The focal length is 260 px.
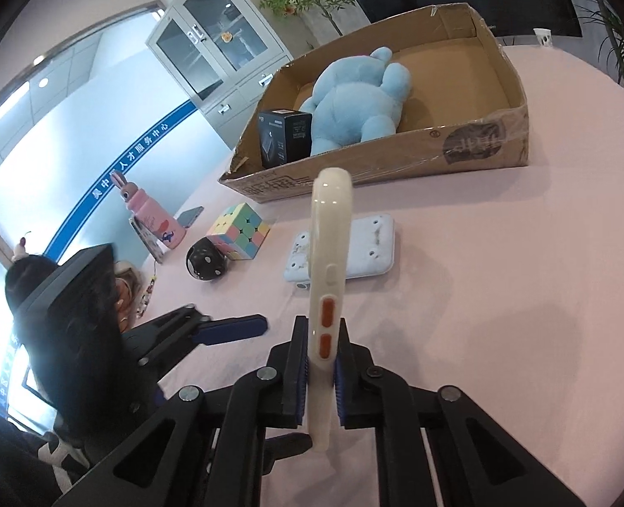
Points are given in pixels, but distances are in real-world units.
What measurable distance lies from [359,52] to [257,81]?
0.946 m

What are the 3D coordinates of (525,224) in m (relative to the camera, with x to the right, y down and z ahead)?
(0.165, -0.022, 0.146)

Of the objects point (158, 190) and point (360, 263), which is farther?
point (158, 190)

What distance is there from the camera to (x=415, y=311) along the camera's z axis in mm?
158

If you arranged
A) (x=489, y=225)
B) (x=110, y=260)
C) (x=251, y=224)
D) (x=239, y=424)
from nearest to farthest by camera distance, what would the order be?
(x=239, y=424) → (x=110, y=260) → (x=489, y=225) → (x=251, y=224)

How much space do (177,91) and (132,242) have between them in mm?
978

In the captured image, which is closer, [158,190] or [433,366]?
[433,366]

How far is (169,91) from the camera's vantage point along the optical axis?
117.9cm

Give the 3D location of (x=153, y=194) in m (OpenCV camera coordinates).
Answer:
(-0.935, -0.347, 1.262)

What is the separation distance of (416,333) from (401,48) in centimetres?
46.3

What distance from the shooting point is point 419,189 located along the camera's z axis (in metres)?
0.228

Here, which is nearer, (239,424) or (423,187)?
(239,424)

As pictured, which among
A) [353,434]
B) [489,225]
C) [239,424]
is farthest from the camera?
[489,225]

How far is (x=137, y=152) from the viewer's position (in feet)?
3.691

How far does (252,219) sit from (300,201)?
68mm

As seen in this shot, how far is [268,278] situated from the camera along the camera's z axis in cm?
27.1

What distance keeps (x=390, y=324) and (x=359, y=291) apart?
0.040 metres

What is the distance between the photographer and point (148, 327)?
0.470 feet

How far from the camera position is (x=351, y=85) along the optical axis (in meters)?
0.243

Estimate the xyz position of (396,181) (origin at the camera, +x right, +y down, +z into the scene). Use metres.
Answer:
(0.089, -0.076, 0.253)

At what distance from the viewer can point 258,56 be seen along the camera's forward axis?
952 mm

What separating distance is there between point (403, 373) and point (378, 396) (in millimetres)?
79

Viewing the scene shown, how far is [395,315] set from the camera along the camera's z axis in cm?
16.4
